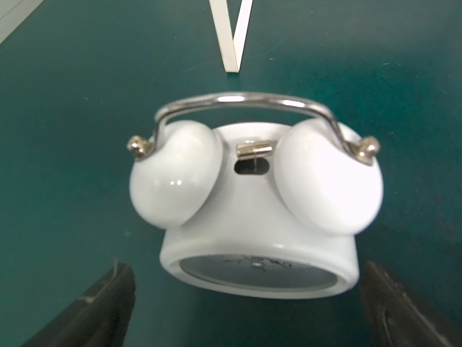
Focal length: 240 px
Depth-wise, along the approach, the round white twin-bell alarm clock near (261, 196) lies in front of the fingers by 0.007 metres.
